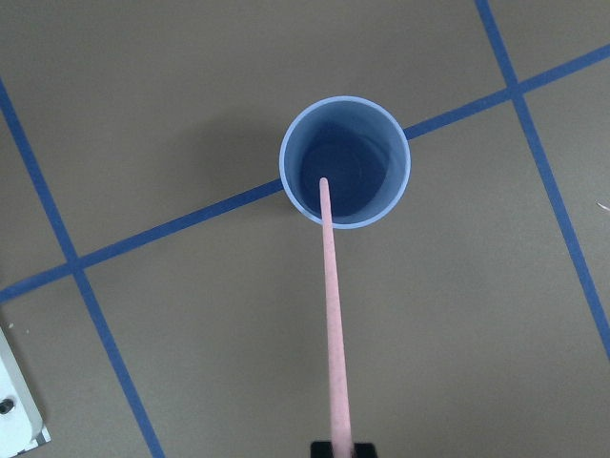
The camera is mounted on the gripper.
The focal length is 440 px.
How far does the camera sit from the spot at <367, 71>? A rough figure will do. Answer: 37 cm
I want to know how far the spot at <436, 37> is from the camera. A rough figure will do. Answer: 36 cm
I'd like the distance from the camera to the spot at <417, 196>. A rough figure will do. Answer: 37 cm
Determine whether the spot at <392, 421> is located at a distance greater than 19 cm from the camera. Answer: Yes
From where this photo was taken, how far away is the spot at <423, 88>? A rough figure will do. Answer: 37 cm
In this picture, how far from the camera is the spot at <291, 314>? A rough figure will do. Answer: 37 cm
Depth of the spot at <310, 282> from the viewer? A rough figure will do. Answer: 37 cm
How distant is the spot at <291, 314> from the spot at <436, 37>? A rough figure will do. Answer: 26 cm
